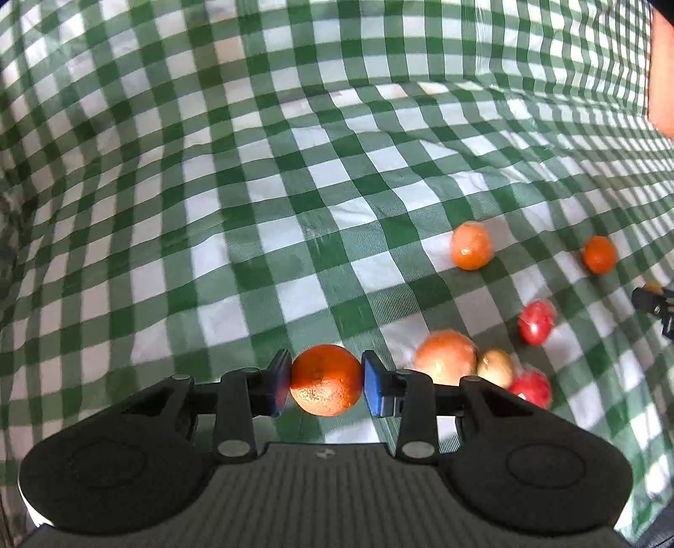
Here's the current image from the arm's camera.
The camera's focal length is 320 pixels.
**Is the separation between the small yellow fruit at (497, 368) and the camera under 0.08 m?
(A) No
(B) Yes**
(A)

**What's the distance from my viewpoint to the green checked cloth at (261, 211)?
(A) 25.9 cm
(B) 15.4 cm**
(A)

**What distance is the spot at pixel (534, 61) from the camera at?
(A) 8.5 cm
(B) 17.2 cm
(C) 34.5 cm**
(C)

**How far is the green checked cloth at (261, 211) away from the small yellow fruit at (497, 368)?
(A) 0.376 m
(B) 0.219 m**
(B)

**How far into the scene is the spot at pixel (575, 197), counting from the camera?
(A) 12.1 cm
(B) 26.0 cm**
(B)

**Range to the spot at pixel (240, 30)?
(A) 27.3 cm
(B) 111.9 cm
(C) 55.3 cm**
(A)

